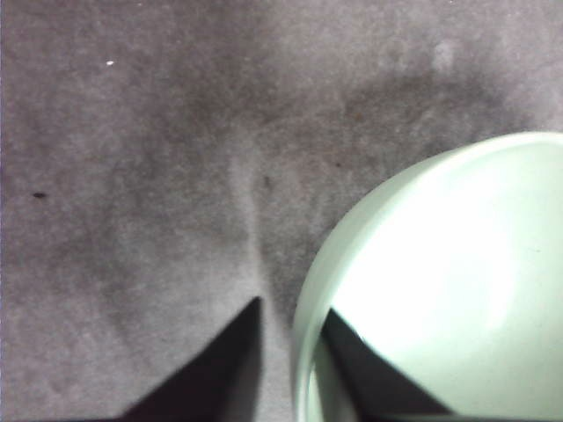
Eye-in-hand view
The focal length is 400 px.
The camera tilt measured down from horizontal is 75°.
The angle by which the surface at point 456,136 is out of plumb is 90°.
